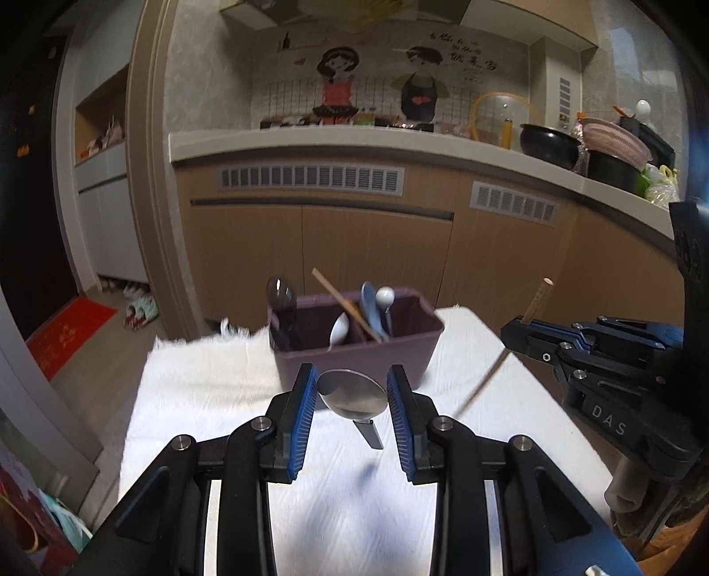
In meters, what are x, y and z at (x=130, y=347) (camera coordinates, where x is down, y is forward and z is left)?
(0.234, 1.034, 1.130)

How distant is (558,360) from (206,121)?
4.221ft

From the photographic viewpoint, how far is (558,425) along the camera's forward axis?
282 mm

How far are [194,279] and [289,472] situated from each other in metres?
1.166

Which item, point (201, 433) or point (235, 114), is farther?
point (235, 114)

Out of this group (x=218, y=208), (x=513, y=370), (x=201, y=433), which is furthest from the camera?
(x=218, y=208)

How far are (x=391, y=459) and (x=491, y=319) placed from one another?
0.764 metres

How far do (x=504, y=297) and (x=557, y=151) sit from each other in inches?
21.05

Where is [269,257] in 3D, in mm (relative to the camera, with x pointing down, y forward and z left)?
(-151, 900, 287)

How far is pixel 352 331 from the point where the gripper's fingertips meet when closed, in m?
0.193

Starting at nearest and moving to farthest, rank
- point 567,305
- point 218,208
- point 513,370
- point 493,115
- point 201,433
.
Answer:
1. point 201,433
2. point 513,370
3. point 567,305
4. point 218,208
5. point 493,115

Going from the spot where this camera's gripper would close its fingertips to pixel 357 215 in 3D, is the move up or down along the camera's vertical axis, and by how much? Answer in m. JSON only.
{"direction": "up", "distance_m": 0.287}

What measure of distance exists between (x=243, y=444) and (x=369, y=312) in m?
0.262

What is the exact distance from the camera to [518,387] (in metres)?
0.350

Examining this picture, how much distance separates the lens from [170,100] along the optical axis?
600 mm

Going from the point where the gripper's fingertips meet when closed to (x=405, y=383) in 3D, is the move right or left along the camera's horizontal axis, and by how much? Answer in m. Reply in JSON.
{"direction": "right", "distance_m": 0.021}

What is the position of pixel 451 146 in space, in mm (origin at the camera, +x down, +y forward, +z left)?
(-405, 597, -259)

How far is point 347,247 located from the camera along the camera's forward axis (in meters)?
0.835

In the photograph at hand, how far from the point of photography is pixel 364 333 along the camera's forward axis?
327 mm

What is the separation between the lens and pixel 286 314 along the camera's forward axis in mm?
304

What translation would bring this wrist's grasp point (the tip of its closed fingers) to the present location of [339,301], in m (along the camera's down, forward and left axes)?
(-0.034, 0.189, 0.016)

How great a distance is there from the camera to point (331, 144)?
65.1 centimetres

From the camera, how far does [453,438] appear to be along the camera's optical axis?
0.227 ft

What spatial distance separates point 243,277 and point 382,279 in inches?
20.22

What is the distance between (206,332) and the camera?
1.158 meters

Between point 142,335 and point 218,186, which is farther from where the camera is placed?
point 142,335
